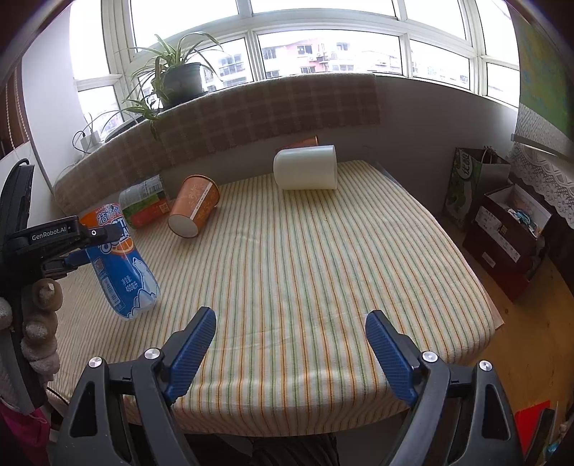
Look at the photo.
depth of point (145, 209) (centimetres): 34.6
point (415, 148) depth (centimetres): 47.8
camera-to-point (288, 310) distance (centimetres): 20.8
dist point (415, 148) to point (288, 310) (centimetres): 54.6
